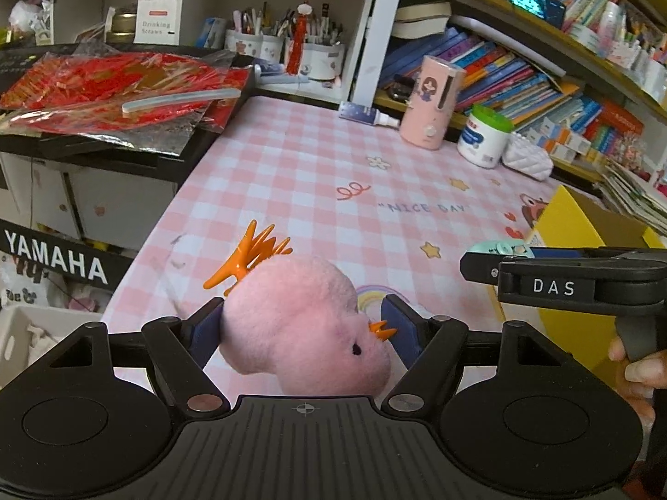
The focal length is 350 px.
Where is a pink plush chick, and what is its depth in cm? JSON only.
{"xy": [305, 315], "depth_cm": 12.0}
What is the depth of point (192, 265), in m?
0.299
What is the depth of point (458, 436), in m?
0.048
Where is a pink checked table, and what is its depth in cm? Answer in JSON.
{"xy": [305, 160], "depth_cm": 48.2}
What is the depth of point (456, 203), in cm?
47.5
